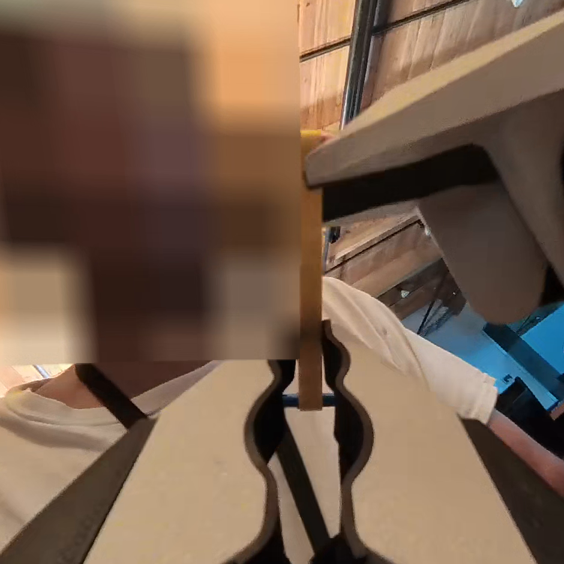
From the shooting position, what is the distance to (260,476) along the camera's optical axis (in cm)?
7.7

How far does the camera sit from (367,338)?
40.5 centimetres

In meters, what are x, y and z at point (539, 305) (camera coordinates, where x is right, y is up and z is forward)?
(0.081, -0.008, 0.147)

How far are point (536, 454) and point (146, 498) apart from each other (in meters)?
0.39

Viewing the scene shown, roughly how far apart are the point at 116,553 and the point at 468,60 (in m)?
0.11

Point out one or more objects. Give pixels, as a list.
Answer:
- long yellow beam (310, 298)

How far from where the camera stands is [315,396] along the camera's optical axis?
141 mm

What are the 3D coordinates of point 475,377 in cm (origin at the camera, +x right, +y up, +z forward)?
(17.0, -8.6, 40.3)

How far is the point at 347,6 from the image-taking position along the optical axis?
3.51 m

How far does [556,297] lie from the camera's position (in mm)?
149

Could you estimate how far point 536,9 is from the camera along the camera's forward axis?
4617 millimetres

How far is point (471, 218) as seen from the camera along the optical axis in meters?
0.15

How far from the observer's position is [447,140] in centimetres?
10.8
